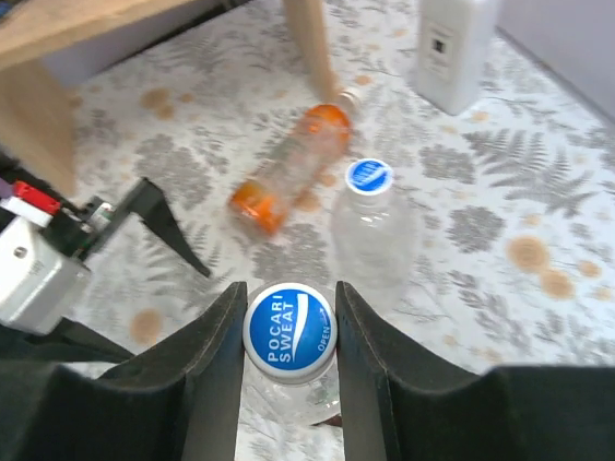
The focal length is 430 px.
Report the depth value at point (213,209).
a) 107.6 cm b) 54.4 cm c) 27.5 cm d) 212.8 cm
b) 54.4 cm
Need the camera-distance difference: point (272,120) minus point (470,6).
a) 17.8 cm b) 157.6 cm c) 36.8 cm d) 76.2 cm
a) 17.8 cm
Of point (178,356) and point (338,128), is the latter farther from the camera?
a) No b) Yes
b) Yes
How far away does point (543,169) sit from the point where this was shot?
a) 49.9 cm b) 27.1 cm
a) 49.9 cm
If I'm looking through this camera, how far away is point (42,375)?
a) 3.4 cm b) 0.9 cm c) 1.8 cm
a) 3.4 cm
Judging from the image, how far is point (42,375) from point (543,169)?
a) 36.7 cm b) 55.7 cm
b) 55.7 cm
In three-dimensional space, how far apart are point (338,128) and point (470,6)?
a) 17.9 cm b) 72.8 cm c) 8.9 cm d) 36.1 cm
a) 17.9 cm
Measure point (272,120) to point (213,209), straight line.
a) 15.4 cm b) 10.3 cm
a) 15.4 cm
